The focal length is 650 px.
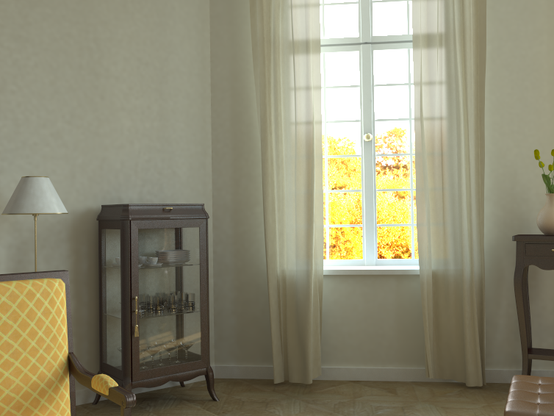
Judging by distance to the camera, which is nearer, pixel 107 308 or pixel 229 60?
pixel 107 308

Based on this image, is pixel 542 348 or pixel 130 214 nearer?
pixel 130 214

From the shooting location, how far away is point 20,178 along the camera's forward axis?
3.94m

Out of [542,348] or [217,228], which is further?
[217,228]

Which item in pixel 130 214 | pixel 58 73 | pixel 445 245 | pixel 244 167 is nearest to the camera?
pixel 130 214

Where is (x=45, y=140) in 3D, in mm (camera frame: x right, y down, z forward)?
(-1580, -459, 4452)

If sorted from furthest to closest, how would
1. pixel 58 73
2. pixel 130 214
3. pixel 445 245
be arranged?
pixel 445 245 → pixel 58 73 → pixel 130 214

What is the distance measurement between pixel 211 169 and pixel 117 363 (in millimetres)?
1702

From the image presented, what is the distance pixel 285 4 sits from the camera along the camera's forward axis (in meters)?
5.02

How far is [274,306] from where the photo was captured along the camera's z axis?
16.2 ft

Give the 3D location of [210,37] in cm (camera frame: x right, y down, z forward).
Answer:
(-54, -138, 526)

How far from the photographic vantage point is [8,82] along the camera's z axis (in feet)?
14.2

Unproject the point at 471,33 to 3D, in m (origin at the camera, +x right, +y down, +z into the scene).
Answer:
(1.44, -1.30, 4.80)

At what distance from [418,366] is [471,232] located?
1.12m

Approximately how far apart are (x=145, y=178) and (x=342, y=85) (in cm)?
180

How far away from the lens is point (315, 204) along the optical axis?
195 inches

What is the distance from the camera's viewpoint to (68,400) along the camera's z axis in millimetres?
2589

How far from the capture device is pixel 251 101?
5.20m

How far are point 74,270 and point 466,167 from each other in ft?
9.58

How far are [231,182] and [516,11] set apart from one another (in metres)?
2.56

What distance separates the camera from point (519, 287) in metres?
4.52

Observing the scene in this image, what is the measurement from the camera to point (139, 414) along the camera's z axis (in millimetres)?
4320

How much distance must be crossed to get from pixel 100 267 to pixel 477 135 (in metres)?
2.90
